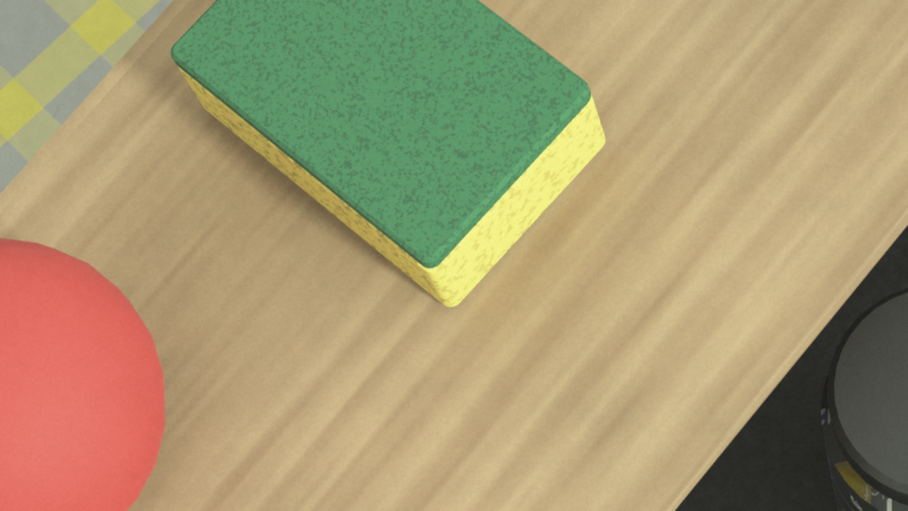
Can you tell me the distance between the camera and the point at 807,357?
0.843 metres

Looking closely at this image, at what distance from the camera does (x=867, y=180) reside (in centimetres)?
69.8

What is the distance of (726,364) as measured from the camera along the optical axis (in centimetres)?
68.7

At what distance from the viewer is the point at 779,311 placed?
27.14 inches

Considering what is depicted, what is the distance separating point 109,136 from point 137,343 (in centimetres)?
9.6

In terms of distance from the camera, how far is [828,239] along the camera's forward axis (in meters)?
0.694

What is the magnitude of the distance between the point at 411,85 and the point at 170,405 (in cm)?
10.6

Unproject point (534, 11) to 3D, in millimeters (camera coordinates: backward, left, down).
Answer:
(-733, -22, -66)

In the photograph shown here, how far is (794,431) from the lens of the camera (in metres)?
0.835

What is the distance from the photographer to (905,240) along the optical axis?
851 millimetres

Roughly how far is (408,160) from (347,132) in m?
0.018

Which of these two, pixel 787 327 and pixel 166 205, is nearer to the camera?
pixel 787 327

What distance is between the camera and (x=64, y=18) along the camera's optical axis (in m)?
1.137

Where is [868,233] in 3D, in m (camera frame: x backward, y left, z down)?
(-0.693, -0.106, -0.006)

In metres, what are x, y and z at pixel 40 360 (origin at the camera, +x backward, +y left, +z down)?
(-0.642, 0.098, 0.025)

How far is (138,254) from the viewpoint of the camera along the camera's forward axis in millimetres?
728

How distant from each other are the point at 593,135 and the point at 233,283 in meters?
0.104

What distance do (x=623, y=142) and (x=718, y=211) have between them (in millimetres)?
32

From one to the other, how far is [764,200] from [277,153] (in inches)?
4.99
